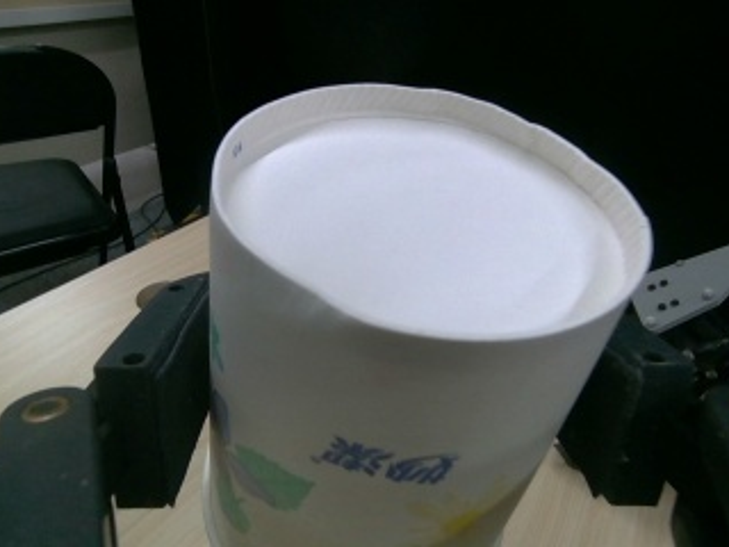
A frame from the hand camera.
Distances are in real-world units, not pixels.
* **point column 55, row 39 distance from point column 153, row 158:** 47.7 centimetres.
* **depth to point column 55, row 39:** 134.4 centimetres.
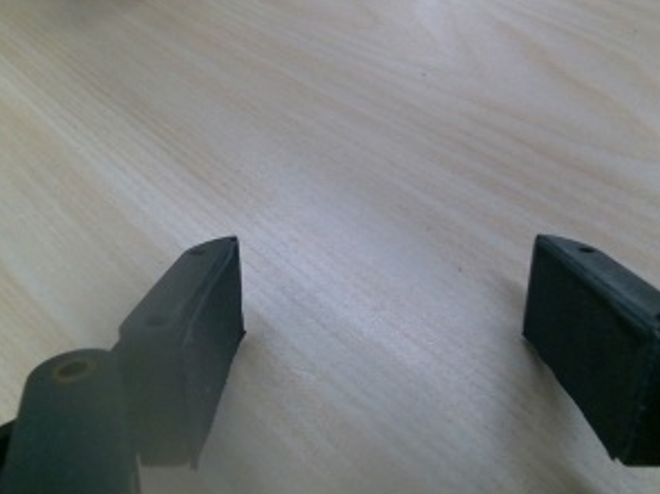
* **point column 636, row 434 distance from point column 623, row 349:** 1.2 centimetres.
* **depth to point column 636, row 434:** 6.7 centimetres.
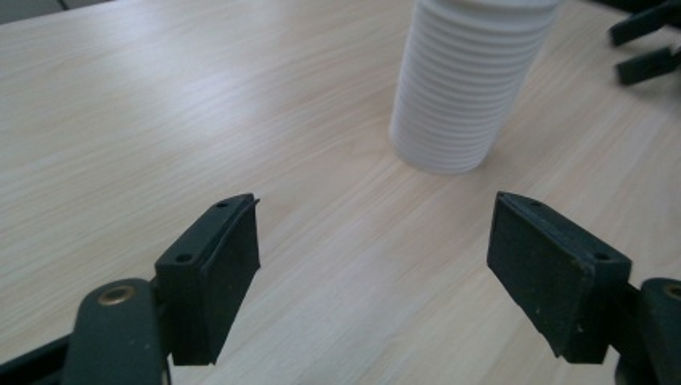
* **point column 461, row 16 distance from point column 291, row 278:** 15.5 centimetres.
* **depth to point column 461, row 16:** 16.6 centimetres.
